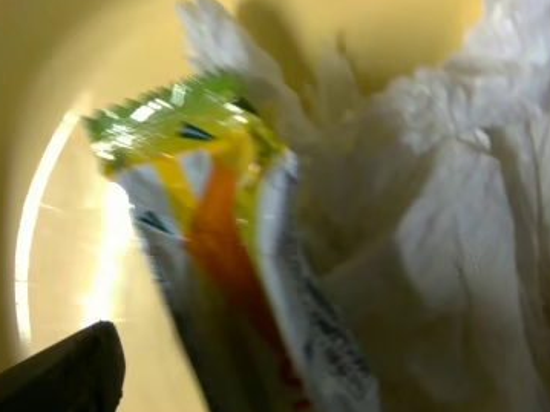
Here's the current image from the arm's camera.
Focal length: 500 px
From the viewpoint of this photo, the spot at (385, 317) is 8 cm away.
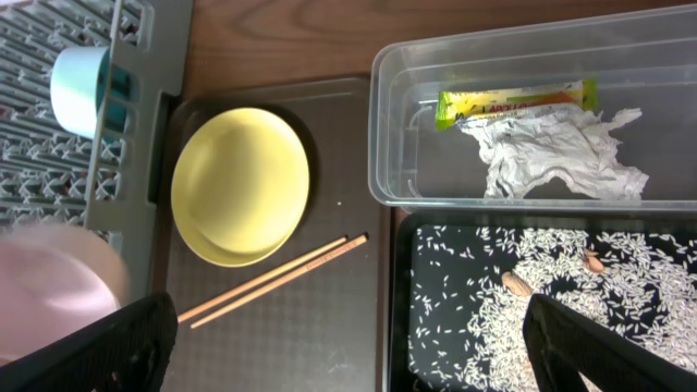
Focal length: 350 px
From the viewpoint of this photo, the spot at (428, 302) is 34 cm away.
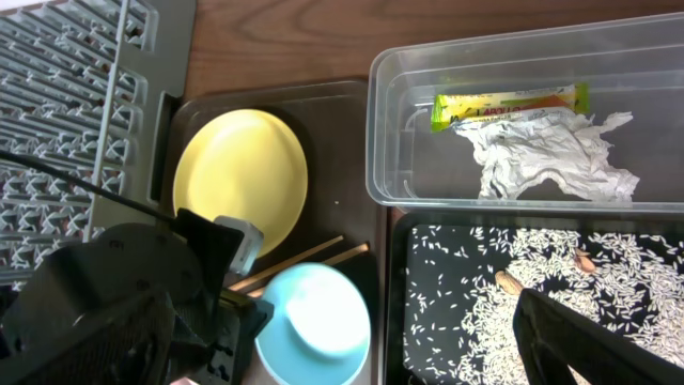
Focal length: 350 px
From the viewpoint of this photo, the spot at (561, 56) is 28 cm away.
